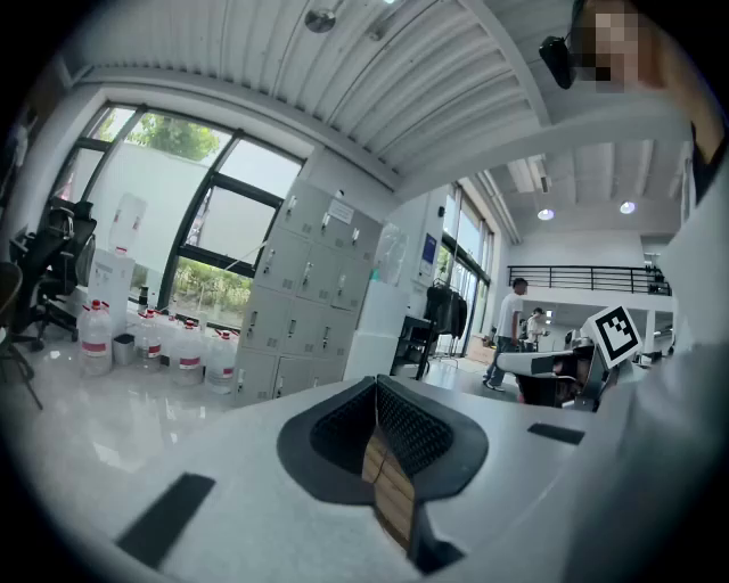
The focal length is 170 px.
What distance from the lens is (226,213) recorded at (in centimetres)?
144.9

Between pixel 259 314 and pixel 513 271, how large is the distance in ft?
24.88

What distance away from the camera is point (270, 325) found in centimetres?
114.0

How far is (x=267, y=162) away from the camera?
5.214ft

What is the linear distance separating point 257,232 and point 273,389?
1.61 m

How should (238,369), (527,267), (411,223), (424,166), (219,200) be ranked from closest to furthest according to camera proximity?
(238,369), (219,200), (424,166), (411,223), (527,267)

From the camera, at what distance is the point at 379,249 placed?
1.74 m

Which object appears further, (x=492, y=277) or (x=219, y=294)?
(x=492, y=277)

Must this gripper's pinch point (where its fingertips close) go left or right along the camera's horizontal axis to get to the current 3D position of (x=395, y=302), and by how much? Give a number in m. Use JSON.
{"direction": "right", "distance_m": 0.251}

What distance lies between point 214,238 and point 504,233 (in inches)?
302.87

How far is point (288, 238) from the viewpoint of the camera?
1.18 m

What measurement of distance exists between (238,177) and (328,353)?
2138 millimetres

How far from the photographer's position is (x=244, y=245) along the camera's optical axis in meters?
1.61

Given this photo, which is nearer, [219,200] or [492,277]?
[219,200]

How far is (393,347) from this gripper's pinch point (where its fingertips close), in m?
1.71

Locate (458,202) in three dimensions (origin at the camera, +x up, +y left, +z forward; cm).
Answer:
(227.5, -222.3, 378.9)

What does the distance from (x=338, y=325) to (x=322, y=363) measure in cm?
36.3

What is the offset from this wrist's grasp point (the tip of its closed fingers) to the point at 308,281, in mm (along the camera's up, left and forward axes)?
(131, 488, 1171)

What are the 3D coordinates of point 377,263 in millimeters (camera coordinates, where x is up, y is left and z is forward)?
(274, -70, 1648)

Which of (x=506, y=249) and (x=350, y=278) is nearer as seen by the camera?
(x=350, y=278)

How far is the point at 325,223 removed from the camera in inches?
52.10

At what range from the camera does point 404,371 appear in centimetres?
200.7

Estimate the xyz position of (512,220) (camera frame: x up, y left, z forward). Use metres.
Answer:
(2.371, -4.673, 4.499)

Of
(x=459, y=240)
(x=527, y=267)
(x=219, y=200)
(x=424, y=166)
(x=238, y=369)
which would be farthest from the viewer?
(x=527, y=267)

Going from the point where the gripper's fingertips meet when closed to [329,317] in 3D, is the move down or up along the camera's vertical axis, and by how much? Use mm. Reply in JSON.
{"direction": "down", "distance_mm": 157}

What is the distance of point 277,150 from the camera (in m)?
1.60

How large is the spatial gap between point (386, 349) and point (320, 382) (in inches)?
27.58
